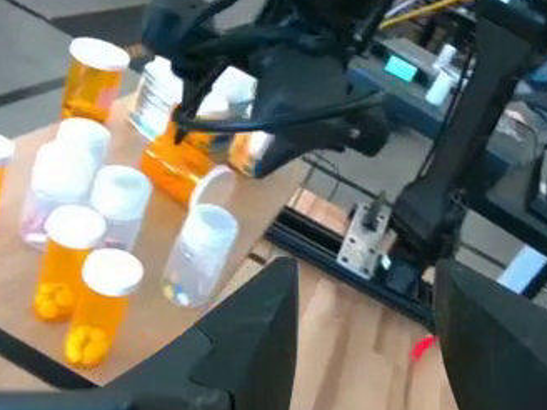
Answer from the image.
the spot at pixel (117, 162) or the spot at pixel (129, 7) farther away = spot at pixel (129, 7)
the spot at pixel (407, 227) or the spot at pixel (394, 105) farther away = spot at pixel (394, 105)
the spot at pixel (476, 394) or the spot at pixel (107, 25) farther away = spot at pixel (107, 25)
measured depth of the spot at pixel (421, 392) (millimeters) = 581
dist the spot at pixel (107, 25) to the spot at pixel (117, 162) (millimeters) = 3231
